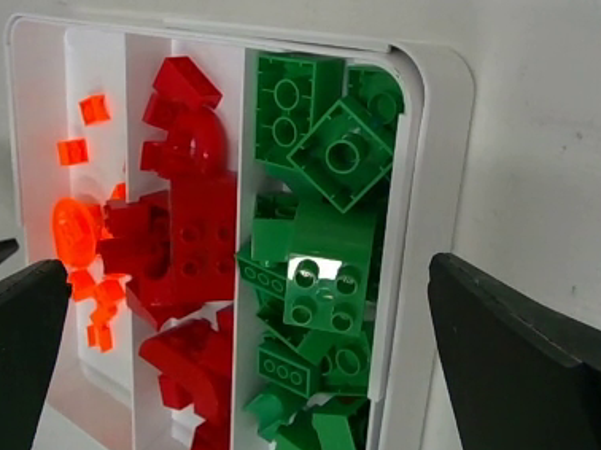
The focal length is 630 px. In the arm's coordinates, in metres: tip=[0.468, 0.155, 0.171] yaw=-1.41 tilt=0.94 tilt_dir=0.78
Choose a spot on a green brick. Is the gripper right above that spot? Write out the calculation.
Green brick: pixel (345, 156)
Where the gripper would land: (447, 198)
Offset right in the image ≈ -0.035 m
Offset up in the image ≈ 0.016 m
Image right, in the arm's axes = (cos(yaw), sin(yaw)) = (cos(-1.41), sin(-1.41)) = (0.160, -0.987)
Image up, in the arm's axes = (-sin(yaw), cos(yaw)) = (0.987, 0.160)
Move = offset right × image right + offset up × image up = -0.035 × (0.160, -0.987) + 0.016 × (0.987, 0.160) = (0.010, 0.037) m
Target = tip + move = (0.468, 0.155) + (0.010, 0.037) = (0.478, 0.192) m
Length of the move = √(0.010² + 0.037²) = 0.038 m
Lined up (within 0.02 m)? 0.038 ≥ 0.02, so no
